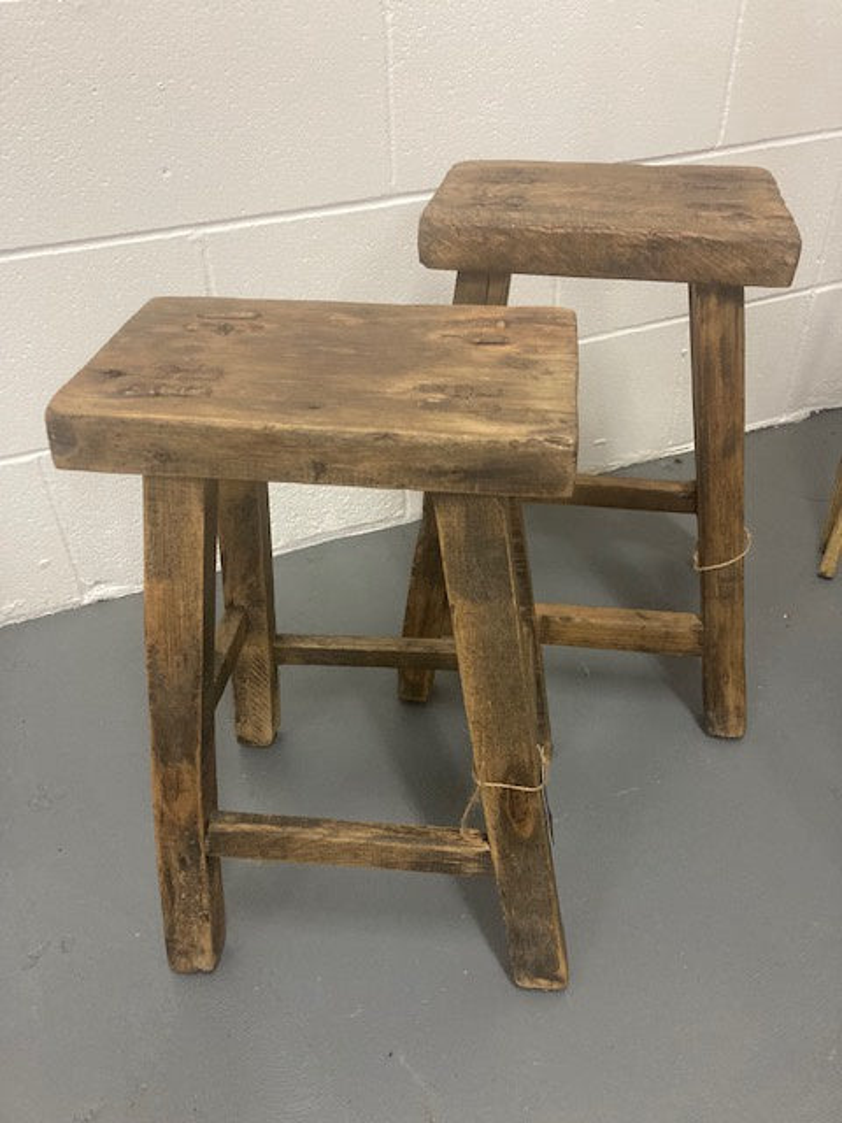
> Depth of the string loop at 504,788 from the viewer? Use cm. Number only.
114
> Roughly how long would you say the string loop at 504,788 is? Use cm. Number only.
8
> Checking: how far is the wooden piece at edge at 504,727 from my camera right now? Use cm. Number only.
111
